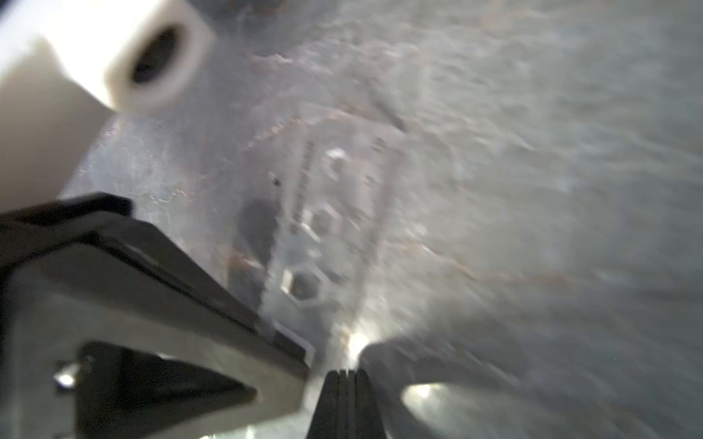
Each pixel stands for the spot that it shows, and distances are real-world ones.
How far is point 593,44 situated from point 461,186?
3.9 centimetres

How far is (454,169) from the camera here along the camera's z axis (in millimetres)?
82

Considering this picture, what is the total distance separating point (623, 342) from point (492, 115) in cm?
5.5

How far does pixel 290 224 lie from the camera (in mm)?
116

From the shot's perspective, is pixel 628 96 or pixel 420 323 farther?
pixel 420 323

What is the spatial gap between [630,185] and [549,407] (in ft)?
0.165

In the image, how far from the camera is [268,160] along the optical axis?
4.80 inches

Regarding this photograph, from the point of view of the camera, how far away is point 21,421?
0.187 ft

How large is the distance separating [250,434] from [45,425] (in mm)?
91

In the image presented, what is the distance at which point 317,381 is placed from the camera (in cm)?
11.0

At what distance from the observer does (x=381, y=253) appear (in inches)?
3.72

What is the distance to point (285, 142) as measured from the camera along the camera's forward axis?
116 millimetres

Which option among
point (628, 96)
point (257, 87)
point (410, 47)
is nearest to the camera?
point (628, 96)

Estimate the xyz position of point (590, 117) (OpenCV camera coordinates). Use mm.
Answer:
(53, -21, 67)

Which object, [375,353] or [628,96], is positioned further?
[375,353]

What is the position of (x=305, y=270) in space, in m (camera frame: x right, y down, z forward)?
(-0.018, 0.018, 0.113)

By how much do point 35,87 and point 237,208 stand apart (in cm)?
8.0

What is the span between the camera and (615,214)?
0.065 m

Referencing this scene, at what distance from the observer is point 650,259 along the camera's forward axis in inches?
2.43

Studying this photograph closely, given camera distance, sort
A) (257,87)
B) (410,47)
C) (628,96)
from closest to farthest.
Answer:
(628,96)
(410,47)
(257,87)

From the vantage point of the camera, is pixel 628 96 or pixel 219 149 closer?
pixel 628 96

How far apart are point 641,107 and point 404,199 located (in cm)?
5.4

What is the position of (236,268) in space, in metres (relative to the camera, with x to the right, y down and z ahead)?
(-0.055, 0.022, 0.136)
